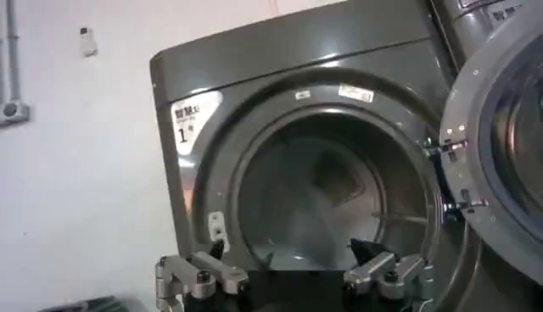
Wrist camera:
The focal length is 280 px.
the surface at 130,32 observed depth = 30.6 centimetres
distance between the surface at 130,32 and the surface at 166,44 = 4.4 centimetres
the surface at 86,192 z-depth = 27.5 centimetres
